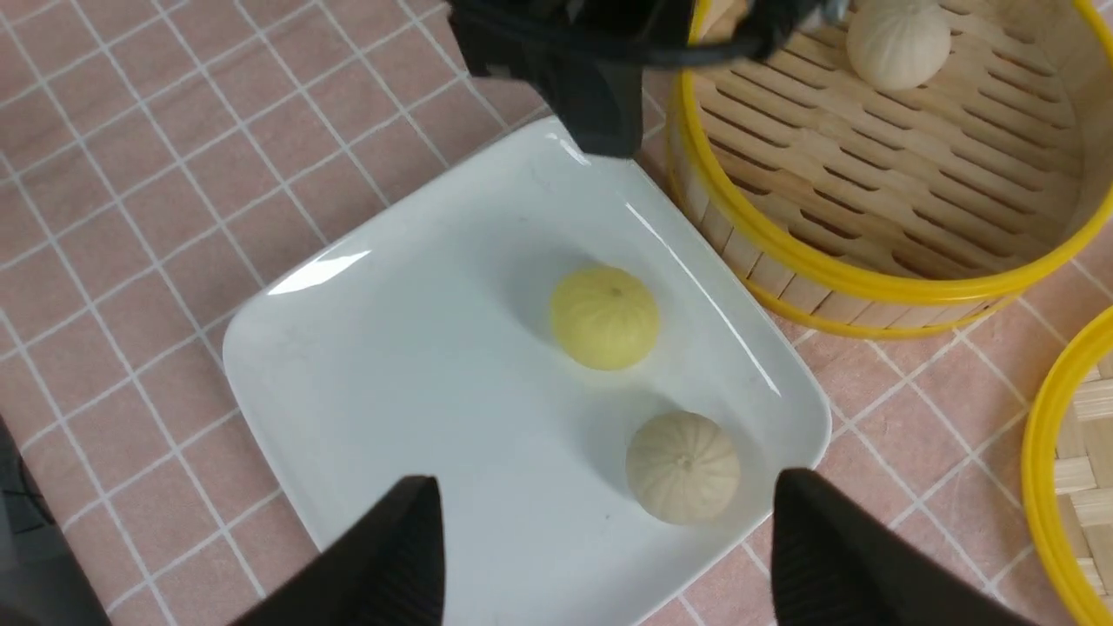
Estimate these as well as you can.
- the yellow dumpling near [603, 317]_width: 5.4 centimetres
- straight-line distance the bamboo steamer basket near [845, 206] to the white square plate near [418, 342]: 23.9 centimetres
